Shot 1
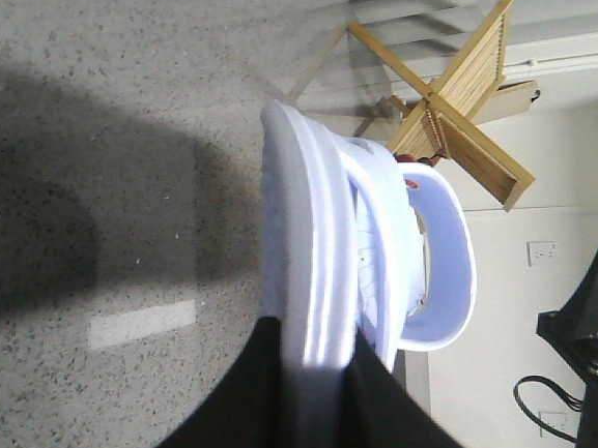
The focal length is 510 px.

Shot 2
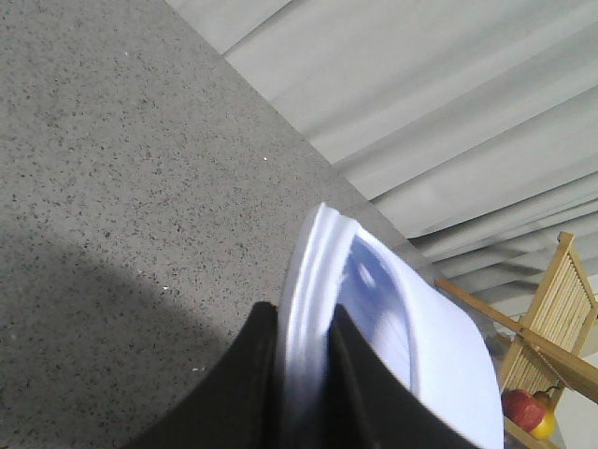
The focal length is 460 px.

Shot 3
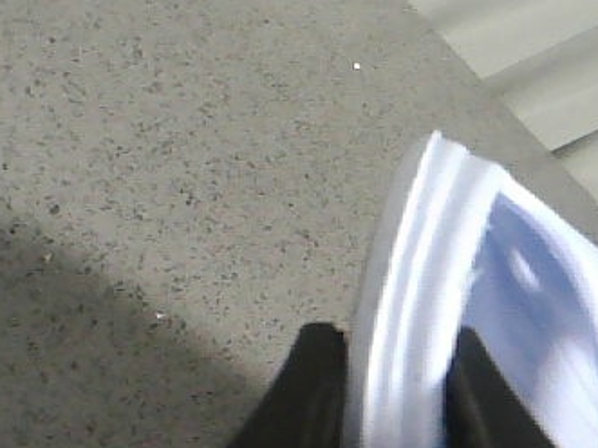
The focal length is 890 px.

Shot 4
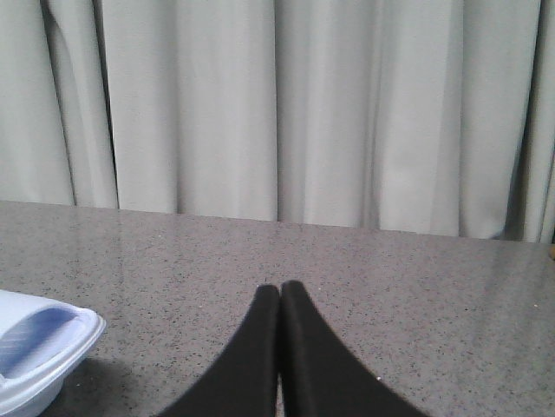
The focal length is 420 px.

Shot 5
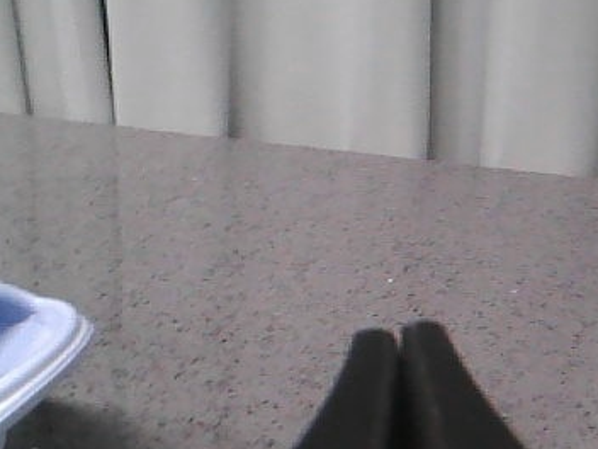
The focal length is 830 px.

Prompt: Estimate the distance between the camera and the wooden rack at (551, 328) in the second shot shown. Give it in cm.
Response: It's 97.5 centimeters away.

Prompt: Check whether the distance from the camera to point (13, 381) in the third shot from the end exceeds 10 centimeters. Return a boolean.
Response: True

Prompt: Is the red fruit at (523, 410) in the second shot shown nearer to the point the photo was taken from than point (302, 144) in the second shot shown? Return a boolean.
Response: False

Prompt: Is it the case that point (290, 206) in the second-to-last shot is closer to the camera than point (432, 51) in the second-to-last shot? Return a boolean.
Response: False

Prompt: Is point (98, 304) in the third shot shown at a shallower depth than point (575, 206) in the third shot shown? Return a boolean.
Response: True

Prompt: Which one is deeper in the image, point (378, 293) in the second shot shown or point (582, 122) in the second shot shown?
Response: Point (582, 122) in the second shot shown is deeper.

